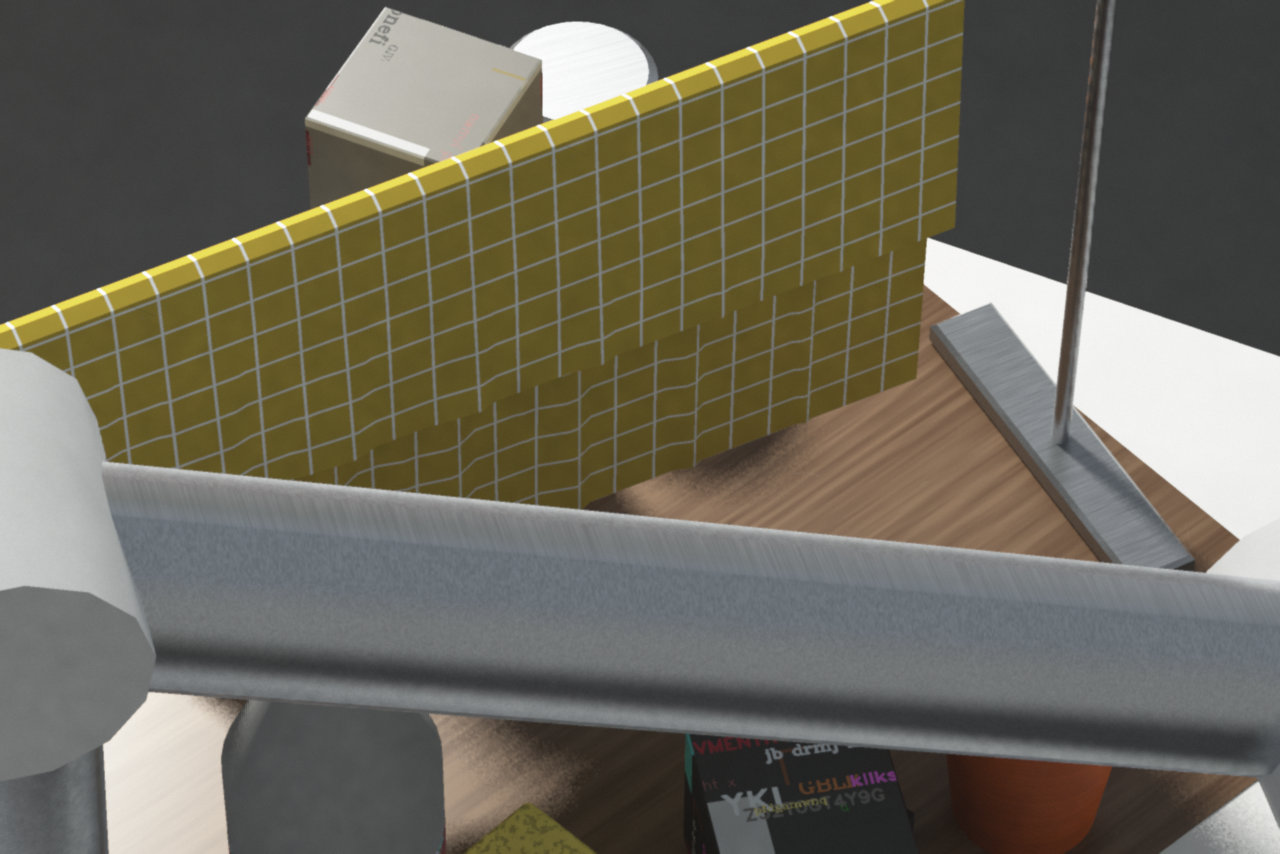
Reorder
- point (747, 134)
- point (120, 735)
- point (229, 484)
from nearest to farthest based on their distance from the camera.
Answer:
1. point (229, 484)
2. point (747, 134)
3. point (120, 735)

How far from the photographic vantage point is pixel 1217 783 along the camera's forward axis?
1.90 meters

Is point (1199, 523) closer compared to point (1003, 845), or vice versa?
point (1003, 845)

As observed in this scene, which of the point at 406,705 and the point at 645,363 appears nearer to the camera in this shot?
the point at 406,705

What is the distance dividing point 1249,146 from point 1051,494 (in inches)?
52.80

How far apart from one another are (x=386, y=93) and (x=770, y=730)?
657 mm

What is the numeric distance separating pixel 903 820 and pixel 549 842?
0.443 feet

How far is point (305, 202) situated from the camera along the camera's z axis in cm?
325.6

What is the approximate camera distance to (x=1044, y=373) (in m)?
2.03

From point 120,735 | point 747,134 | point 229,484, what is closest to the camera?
point 229,484

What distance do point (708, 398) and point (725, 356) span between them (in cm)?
2.2

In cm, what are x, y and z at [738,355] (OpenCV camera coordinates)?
(3.8, -2.7, 187.5)

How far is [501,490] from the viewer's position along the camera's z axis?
186.5 centimetres

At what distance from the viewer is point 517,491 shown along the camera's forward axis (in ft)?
6.14

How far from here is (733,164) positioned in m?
1.77

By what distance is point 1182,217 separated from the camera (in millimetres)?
3252

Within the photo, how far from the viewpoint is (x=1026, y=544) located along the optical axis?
1.98 meters

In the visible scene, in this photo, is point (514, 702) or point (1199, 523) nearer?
point (514, 702)

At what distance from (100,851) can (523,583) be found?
0.13m

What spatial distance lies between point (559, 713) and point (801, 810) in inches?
22.88

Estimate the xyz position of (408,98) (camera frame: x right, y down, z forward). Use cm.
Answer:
(-8.9, -12.6, 187.6)

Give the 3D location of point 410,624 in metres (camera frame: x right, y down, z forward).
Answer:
(-0.056, 0.049, 1.201)

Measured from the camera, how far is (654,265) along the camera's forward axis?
70.13 inches
